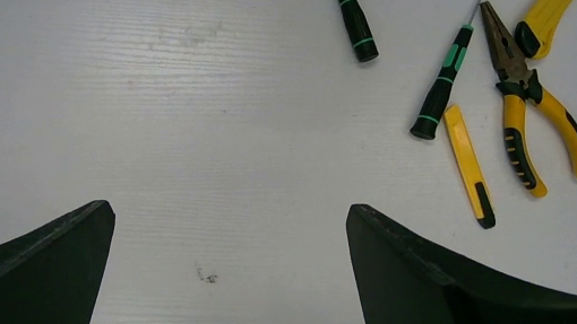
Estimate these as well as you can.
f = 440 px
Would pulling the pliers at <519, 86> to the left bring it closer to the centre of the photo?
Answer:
yes
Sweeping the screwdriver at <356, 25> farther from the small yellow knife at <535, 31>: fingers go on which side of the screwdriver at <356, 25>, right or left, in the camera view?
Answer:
right
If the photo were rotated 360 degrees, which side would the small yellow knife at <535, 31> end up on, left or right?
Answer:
right
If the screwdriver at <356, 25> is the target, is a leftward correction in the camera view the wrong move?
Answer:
yes
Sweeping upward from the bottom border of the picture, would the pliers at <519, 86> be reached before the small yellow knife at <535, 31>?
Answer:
yes
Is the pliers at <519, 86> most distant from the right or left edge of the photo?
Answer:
left
